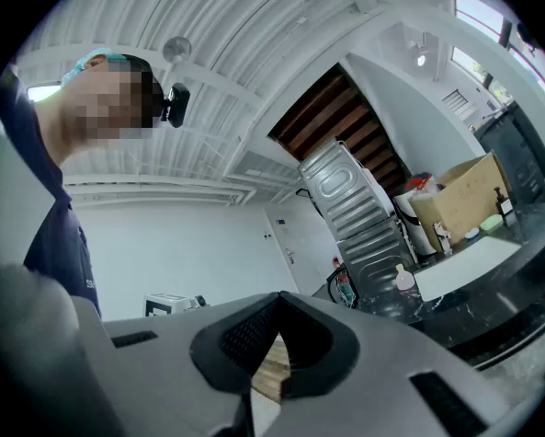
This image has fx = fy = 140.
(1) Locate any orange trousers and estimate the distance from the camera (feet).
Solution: No orange trousers visible
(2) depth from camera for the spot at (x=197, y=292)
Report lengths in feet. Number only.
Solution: 5.0
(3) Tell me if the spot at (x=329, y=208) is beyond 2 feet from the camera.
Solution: Yep
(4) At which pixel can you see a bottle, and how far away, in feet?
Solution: (x=406, y=280), 1.3 feet
